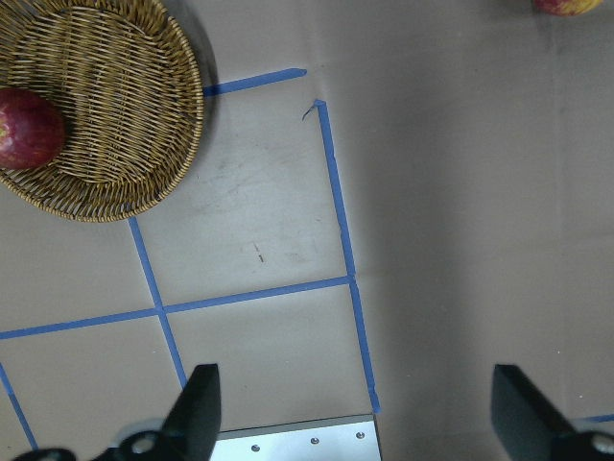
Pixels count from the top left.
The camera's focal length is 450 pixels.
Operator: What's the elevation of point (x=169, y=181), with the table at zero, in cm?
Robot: approx. 3.7 centimetres
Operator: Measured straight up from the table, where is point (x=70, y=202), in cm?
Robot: approx. 3.0 centimetres
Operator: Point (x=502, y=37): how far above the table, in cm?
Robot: approx. 0.0 centimetres
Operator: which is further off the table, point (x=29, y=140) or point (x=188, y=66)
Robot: point (x=29, y=140)
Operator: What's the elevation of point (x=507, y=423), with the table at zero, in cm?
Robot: approx. 38.0 centimetres
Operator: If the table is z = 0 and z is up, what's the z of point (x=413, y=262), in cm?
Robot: approx. 0.0 centimetres
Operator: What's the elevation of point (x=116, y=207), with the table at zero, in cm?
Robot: approx. 3.2 centimetres
